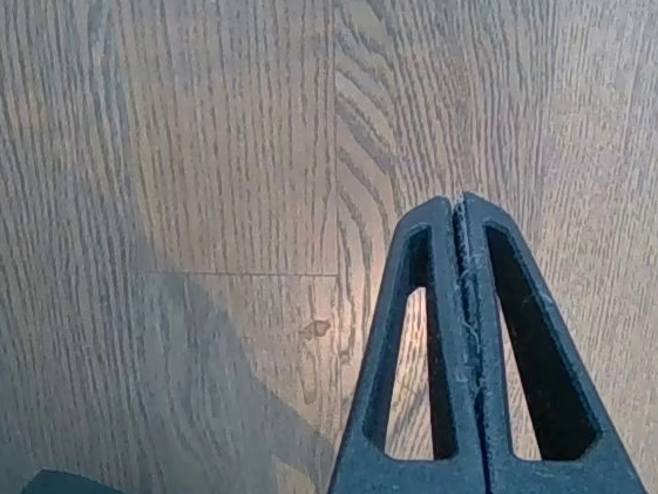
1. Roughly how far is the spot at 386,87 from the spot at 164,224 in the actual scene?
166mm
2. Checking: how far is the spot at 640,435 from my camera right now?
509mm
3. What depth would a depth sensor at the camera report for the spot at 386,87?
440mm
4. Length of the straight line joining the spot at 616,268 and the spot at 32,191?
371mm
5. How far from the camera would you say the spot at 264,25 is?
434mm
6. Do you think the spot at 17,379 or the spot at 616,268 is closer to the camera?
the spot at 616,268
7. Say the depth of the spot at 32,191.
492mm
